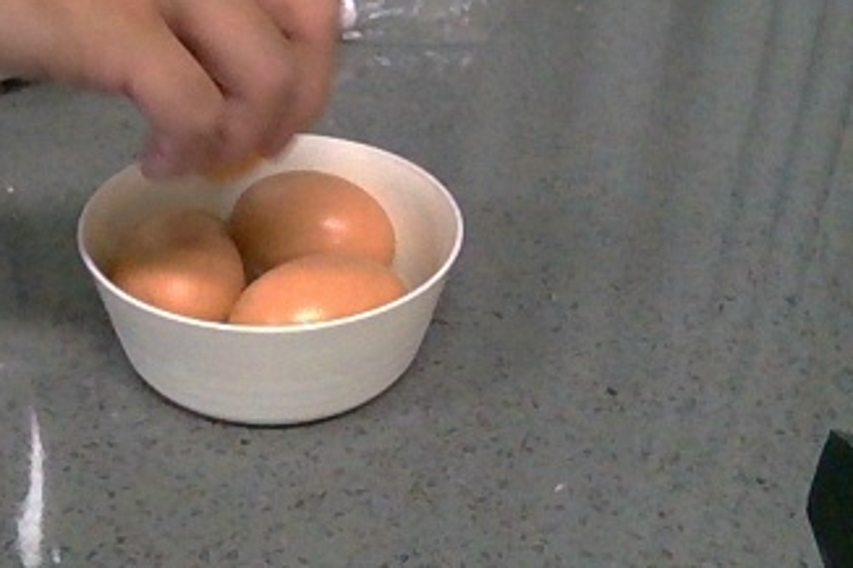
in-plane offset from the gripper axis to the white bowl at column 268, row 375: 0.014 metres to the left, 0.110 metres down
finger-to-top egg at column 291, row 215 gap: 0.246 metres
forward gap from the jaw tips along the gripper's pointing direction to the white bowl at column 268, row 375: 0.154 metres
